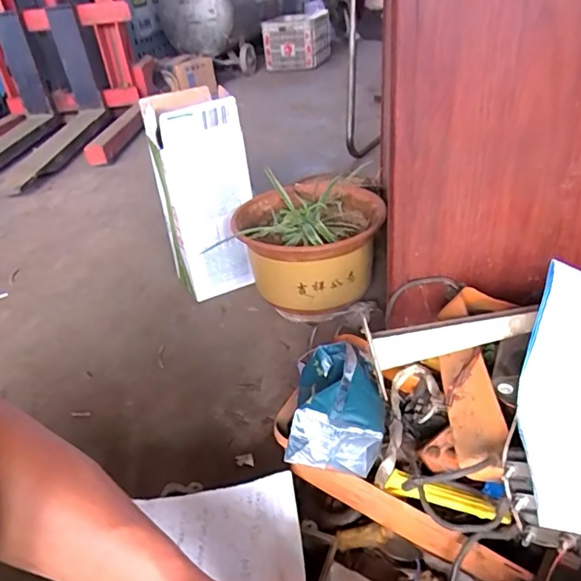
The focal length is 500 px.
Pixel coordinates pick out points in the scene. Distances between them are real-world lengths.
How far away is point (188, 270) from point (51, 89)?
1984 millimetres

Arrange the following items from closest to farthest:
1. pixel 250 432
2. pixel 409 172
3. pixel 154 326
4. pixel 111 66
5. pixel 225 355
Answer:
pixel 409 172, pixel 250 432, pixel 225 355, pixel 154 326, pixel 111 66

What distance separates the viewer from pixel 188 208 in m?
0.957

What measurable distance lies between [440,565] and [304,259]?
47.9cm

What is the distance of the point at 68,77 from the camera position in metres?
2.377

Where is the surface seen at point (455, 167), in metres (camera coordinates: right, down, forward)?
(0.197, -0.147, 0.594)

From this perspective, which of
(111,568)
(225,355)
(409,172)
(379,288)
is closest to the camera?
(111,568)

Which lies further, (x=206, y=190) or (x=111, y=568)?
(x=206, y=190)

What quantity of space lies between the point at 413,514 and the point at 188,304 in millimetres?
667

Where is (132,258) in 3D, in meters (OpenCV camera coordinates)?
(-0.395, -0.080, 1.248)

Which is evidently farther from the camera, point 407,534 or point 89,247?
point 89,247

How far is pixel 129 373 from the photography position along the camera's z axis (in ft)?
2.918

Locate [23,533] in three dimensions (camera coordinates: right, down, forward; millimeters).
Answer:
(-191, 174, 357)

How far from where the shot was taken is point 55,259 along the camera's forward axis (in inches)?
51.31

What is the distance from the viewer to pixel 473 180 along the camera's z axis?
1.941ft

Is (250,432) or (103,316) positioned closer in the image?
(250,432)

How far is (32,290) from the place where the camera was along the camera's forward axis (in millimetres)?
1166

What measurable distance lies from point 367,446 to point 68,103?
2528mm

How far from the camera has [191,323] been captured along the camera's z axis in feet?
3.294

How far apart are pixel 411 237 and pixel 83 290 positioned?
0.811m

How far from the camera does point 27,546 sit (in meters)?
0.361

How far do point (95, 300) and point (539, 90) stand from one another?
93.6cm

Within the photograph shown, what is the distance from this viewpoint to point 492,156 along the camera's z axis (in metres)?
0.571
